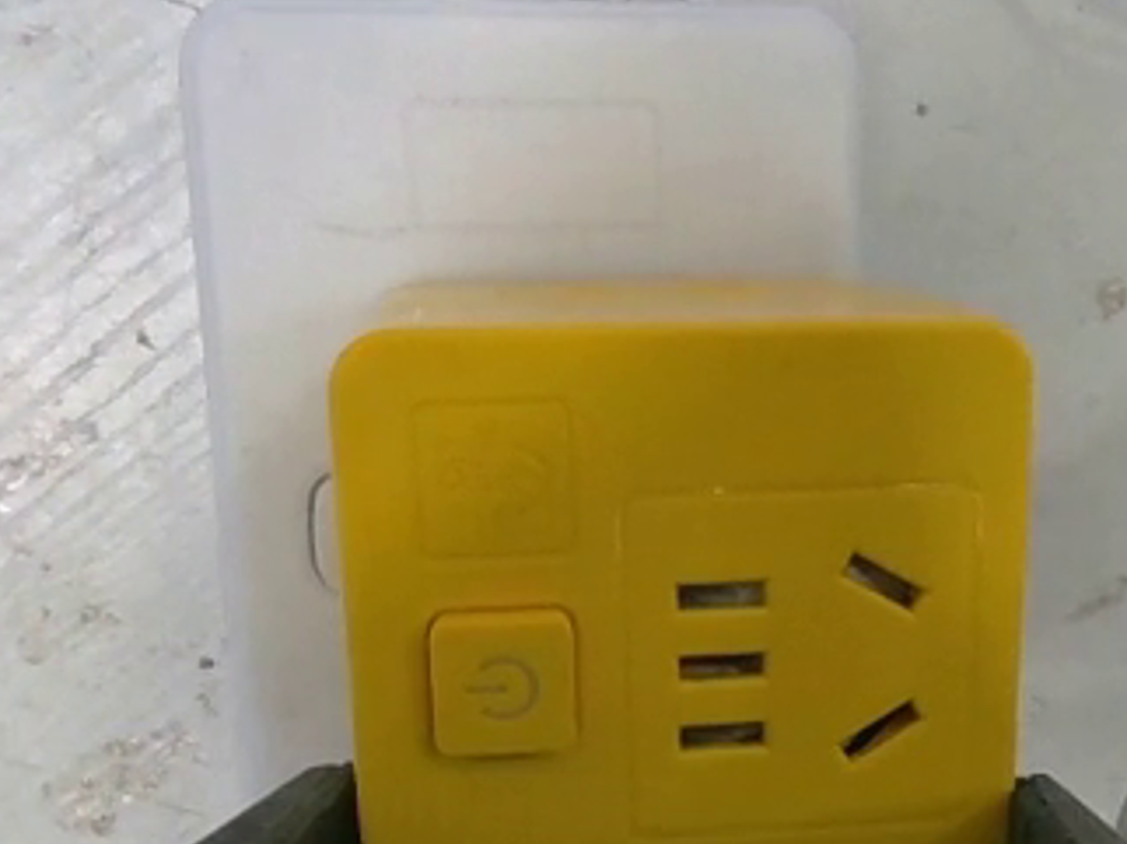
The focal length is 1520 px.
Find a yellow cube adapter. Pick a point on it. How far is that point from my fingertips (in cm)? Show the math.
Where the fingertips would meet: pixel (684, 801), depth ~ 14.9 cm
Yellow cube adapter: pixel (677, 478), depth ~ 12.5 cm
Ahead = object depth - fingertip depth = 12.5 - 14.9 = -2.4 cm
Right of the fingertips ~ 0.0 cm
Down from the fingertips ~ -2.9 cm
Total distance = sqrt(ahead**2 + right**2 + down**2) = sqrt((-2.4)**2 + 0.0**2 + (-2.9)**2) = 3.8 cm
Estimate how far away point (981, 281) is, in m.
0.218
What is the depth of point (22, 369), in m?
0.199
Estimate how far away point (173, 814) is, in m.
0.217
